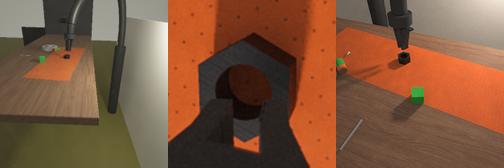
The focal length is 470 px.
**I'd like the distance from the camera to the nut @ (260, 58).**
191 millimeters

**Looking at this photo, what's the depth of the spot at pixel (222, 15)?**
212 millimeters

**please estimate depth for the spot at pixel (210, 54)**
218 millimeters

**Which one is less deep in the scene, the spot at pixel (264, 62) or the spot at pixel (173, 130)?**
the spot at pixel (264, 62)

